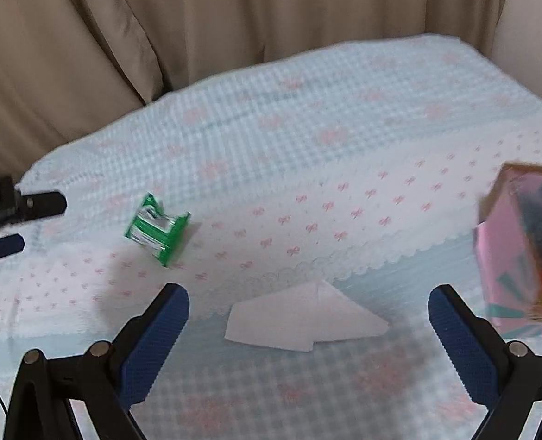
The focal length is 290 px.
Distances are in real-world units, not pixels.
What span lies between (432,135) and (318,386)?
0.435 metres

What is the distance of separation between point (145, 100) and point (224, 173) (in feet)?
1.439

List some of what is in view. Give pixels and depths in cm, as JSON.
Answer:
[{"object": "pink cardboard box", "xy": [509, 241], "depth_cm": 23.6}, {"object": "folded white tissue", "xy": [305, 319], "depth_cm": 32.1}, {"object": "table", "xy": [328, 167], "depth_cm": 43.8}]

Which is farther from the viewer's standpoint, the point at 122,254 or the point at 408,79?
the point at 408,79

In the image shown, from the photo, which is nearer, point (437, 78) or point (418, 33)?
point (437, 78)

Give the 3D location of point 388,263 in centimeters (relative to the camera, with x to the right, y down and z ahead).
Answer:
(14.5, 5.6, 33.4)

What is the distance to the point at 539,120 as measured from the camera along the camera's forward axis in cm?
38.8

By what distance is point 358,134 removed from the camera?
18.32 inches

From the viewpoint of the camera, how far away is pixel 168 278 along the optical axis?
1.277ft

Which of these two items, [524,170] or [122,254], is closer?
[524,170]

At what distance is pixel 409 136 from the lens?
1.437 ft

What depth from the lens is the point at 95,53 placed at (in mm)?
559

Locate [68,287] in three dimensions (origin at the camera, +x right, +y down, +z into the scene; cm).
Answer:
(-38.4, 13.1, 42.9)

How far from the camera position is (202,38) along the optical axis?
2.039 feet

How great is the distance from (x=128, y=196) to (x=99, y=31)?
18.66 inches

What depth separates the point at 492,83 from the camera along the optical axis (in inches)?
18.59

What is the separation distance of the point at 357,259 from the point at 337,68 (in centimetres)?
43.2

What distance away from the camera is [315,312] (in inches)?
12.71
